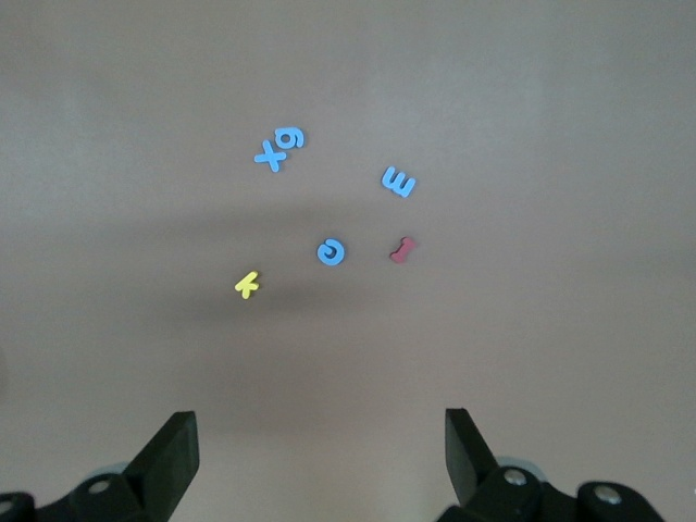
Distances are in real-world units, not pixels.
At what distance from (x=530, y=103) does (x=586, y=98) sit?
6.5cm

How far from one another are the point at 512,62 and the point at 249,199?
0.350 metres

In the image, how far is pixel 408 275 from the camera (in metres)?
0.540

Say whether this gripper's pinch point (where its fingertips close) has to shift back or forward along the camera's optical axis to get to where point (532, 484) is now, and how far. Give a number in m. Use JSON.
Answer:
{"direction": "back", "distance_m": 0.063}

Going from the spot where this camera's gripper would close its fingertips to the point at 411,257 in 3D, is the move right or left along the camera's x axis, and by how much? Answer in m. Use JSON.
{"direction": "right", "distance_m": 0.088}

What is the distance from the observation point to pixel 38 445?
0.606m

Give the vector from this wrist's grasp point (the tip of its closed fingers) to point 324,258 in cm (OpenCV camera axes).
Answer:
(-2.2, -6.5, 36.9)

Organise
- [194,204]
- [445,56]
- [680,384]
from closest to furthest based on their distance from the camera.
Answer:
[445,56] < [194,204] < [680,384]

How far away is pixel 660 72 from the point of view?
0.479 meters

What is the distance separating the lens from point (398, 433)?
1.936 feet

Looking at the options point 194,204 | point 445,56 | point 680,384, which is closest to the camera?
point 445,56

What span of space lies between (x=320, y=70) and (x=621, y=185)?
388 millimetres

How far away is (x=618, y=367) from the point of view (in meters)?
0.561

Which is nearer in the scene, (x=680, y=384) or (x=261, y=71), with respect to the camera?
(x=261, y=71)

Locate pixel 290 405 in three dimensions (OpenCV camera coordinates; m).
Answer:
(-0.083, 0.198, 0.584)

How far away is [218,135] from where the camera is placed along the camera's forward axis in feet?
1.659

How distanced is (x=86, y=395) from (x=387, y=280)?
453 millimetres

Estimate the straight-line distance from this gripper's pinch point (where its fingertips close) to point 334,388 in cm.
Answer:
42.8

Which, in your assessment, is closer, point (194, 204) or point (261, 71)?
point (261, 71)

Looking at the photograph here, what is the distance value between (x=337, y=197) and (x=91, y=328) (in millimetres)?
377

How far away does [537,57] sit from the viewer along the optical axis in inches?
18.84

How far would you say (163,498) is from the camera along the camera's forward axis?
0.122 meters

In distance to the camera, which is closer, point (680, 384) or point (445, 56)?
point (445, 56)

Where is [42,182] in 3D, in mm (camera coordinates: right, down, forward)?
(-385, -101, 521)

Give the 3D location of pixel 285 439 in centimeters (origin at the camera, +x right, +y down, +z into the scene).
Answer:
(-9.2, 25.2, 59.6)

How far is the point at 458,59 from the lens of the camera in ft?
1.580

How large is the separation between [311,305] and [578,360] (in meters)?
0.364
